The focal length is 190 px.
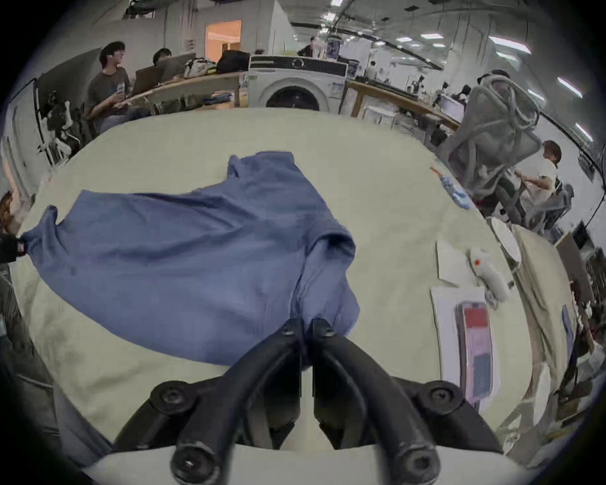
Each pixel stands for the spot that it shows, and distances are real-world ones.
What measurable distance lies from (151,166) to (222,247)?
0.373 m

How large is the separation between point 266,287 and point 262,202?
5.34 inches

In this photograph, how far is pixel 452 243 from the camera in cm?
30.1

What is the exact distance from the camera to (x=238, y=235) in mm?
228

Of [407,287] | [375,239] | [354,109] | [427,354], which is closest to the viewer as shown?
[427,354]

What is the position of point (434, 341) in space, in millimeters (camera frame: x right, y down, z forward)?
(174, 132, 183)

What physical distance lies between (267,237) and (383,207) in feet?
0.756

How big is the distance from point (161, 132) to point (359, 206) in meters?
0.779

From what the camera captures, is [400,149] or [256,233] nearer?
[256,233]

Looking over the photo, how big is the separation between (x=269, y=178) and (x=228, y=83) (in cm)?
115.4

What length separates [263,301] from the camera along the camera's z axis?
7.17 inches

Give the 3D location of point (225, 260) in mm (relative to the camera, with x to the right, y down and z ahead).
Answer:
(-91, 22, 207)

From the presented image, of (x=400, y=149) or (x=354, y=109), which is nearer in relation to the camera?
(x=400, y=149)

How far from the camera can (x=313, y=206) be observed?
0.280m

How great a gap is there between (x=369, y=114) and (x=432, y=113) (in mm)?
968

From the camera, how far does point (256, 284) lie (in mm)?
194

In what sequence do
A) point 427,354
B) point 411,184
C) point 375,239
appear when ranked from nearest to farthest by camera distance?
1. point 427,354
2. point 375,239
3. point 411,184

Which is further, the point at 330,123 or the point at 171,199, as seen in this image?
the point at 330,123

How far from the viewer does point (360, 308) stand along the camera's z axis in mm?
208

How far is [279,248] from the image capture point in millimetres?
227

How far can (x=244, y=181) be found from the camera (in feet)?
0.946

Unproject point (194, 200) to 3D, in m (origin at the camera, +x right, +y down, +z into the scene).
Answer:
(-0.167, -0.064, 0.251)

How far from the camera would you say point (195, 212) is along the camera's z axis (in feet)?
0.807
